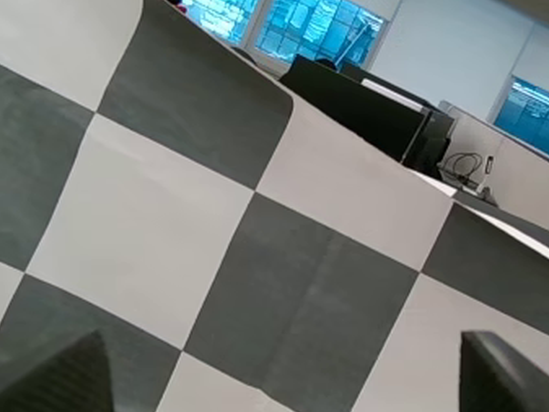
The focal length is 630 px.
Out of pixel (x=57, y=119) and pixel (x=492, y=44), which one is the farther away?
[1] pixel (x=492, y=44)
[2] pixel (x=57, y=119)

[1] pixel (x=492, y=44)

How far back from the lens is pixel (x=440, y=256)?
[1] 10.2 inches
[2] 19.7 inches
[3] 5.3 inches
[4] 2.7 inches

[2] 19.7 inches

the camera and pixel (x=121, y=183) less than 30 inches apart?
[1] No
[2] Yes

[2] Yes

